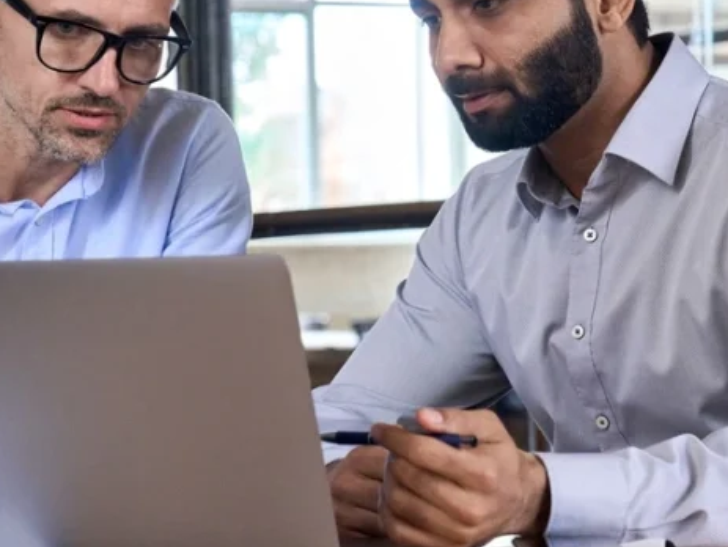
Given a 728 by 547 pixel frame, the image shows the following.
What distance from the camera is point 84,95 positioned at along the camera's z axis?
211 cm

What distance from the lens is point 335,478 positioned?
1730 millimetres

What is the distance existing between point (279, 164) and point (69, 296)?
2.99 m

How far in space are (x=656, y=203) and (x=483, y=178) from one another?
33 cm

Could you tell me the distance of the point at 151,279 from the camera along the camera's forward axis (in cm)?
130

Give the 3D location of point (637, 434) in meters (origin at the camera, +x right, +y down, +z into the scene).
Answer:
(0.32, 0.19, 2.02)

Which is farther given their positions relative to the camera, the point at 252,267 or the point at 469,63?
the point at 469,63

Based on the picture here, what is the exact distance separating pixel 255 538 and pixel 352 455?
0.39m

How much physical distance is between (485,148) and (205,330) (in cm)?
89

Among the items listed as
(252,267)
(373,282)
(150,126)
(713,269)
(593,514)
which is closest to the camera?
(252,267)

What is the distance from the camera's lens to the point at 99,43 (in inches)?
82.4

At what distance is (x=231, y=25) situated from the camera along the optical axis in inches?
172

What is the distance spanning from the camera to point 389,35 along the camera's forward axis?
4.13m

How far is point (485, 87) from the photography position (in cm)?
206

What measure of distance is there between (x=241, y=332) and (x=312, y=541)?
194 millimetres

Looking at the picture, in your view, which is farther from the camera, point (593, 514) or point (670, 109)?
point (670, 109)

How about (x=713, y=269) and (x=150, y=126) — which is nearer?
(x=713, y=269)

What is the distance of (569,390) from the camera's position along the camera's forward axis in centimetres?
207

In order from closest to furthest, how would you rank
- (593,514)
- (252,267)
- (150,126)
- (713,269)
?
(252,267) < (593,514) < (713,269) < (150,126)

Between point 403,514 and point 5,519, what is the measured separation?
33cm

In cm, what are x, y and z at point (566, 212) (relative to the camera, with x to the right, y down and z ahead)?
(25, -7, 208)

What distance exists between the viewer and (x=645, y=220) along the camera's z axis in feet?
6.52

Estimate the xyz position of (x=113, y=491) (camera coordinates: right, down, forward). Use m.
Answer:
(-0.20, 0.18, 1.39)
